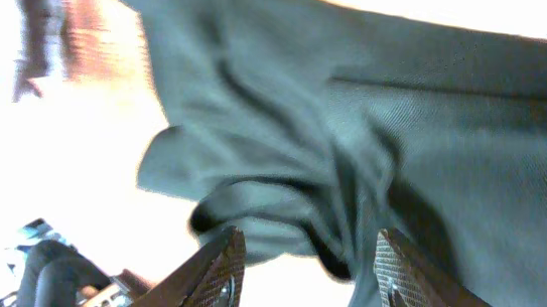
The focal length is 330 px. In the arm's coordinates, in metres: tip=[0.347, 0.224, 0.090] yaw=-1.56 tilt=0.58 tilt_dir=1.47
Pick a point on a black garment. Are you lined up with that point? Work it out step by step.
Black garment: at (365, 121)
Going straight down, the gripper lands at: (393, 156)
Gap right in the image ≈ -0.014 m
Gap up in the image ≈ 0.014 m
Image right, in the arm's axes = (cos(yaw), sin(yaw)) = (cos(-1.56), sin(-1.56)) = (0.011, -1.000)
Image up, in the arm's axes = (-sin(yaw), cos(yaw)) = (1.000, 0.011)
Move = gap right × image right + gap up × image up = -0.014 × (0.011, -1.000) + 0.014 × (1.000, 0.011) = (0.014, 0.014) m
New position = tip + move = (0.347, 0.224) + (0.014, 0.014) = (0.361, 0.238) m
Length of the move = √(0.014² + 0.014²) = 0.01980 m
Lined up (within 0.02 m)? 0.01980 < 0.02, so yes
